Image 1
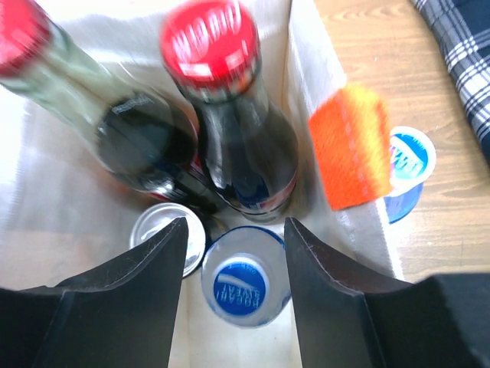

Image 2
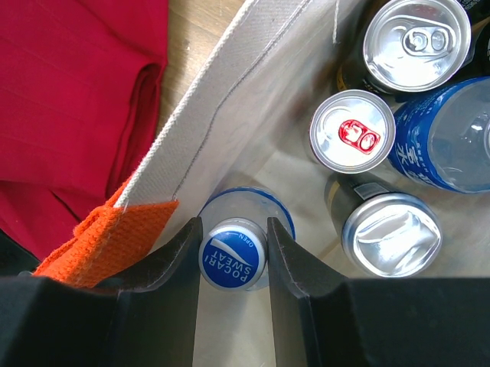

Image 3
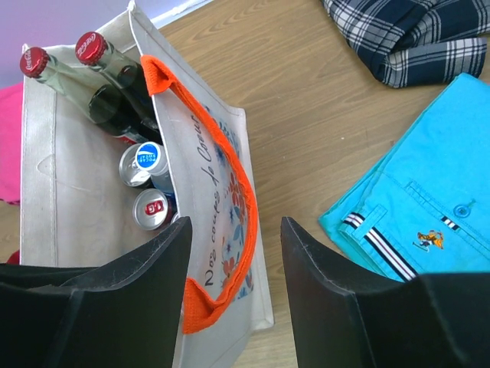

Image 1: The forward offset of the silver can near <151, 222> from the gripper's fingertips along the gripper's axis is 1.4 inches.
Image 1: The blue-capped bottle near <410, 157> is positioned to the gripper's right.
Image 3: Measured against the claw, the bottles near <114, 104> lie left.
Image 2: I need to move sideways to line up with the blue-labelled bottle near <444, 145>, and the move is 4.1 inches to the right.
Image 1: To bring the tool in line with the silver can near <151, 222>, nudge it left.
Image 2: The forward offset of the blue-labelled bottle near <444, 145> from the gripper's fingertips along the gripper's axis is 1.1 inches.
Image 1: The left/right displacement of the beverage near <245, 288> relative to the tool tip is 0.2 inches to the right.
